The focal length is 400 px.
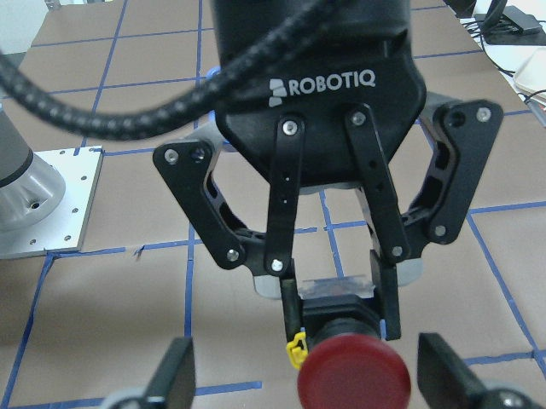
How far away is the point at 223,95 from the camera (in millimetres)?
106

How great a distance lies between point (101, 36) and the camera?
1.134 metres

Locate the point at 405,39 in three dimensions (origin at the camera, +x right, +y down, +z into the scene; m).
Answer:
(0.047, -0.059, 0.141)

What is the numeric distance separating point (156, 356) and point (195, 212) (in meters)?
0.466

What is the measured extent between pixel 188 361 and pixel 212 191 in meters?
0.074

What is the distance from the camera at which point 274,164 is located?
0.511ft

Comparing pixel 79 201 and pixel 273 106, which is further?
pixel 79 201

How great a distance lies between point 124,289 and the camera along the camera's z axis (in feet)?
2.060

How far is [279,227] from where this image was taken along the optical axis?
0.165 metres

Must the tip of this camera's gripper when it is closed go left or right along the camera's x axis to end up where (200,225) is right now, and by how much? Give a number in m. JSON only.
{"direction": "left", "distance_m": 0.043}

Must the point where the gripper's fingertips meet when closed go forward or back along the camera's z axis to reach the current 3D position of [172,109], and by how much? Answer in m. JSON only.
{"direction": "back", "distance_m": 0.058}

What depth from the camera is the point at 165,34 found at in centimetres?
112.1

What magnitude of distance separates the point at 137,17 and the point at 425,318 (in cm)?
114.4

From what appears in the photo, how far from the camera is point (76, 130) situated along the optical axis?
4.05 inches

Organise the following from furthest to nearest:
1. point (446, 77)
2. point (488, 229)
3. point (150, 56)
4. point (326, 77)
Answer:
point (150, 56) → point (446, 77) → point (488, 229) → point (326, 77)

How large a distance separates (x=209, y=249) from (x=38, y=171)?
66.2 centimetres

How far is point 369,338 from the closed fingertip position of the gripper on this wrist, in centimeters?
3.1

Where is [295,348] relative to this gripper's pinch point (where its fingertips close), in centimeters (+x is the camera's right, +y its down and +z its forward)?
(-0.2, 0.7, 1.7)

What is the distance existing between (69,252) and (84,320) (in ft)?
0.450

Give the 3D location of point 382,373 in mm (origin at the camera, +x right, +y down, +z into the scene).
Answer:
(36, 56, 132)

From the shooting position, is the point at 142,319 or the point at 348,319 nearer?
the point at 348,319

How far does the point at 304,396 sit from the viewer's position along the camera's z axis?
0.469 ft

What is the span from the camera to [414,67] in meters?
0.148

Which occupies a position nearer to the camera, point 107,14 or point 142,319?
point 142,319

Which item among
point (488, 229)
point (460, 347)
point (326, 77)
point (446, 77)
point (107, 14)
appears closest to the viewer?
point (326, 77)

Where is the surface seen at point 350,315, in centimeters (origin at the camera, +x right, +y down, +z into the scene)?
(3.2, 4.7, 16.8)

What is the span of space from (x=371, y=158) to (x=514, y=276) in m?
0.575
